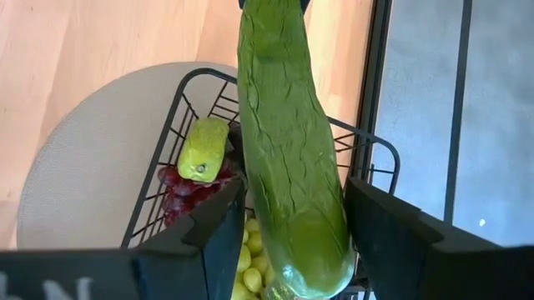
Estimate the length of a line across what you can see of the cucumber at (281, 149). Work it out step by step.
Actual size ≈ 3.5 cm
Edges: (244, 156), (333, 141)
Size in pixels = √((333 - 244)² + (156 - 141)²) = 90 px
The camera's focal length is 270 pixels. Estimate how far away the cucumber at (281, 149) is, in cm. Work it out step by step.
Distance = focal length × actual size / size in pixels = 270 × 3.5 / 90 = 10.5 cm
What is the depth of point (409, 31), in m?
1.416
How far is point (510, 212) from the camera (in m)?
1.589
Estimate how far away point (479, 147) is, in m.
1.532
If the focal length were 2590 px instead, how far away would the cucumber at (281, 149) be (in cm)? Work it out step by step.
Distance = focal length × actual size / size in pixels = 2590 × 3.5 / 90 = 100.7 cm
